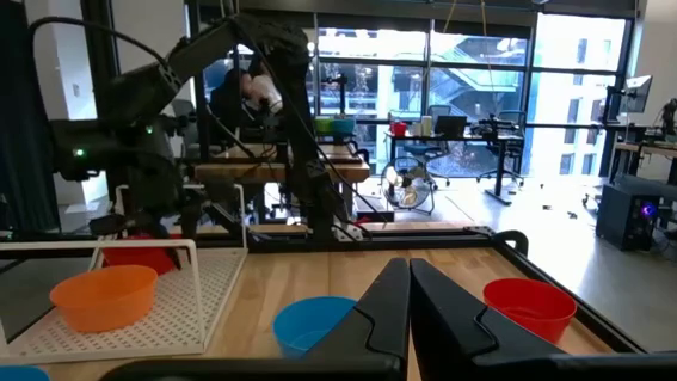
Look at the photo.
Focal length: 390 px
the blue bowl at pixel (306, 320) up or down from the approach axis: Down.
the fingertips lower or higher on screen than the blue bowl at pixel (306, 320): Higher.
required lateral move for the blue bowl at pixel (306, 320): Left.
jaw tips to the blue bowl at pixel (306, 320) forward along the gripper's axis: 311 millimeters.
